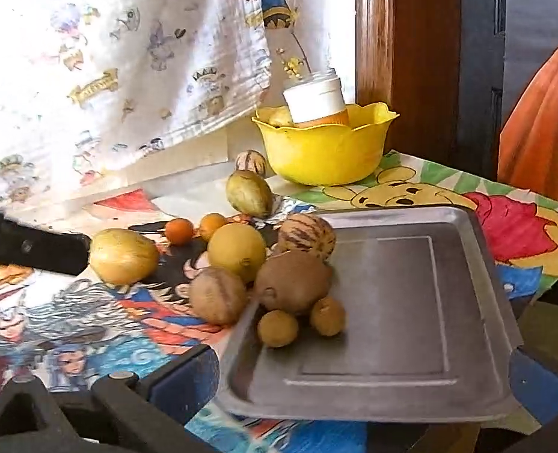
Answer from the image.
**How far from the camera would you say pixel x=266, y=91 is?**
about 70.1 centimeters

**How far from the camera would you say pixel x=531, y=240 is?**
about 44.0 centimeters

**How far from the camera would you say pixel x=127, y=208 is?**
about 61.4 centimeters

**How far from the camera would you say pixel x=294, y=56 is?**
about 67.7 centimeters

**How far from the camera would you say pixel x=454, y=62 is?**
about 79.9 centimeters

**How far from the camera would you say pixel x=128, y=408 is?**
about 7.7 centimeters

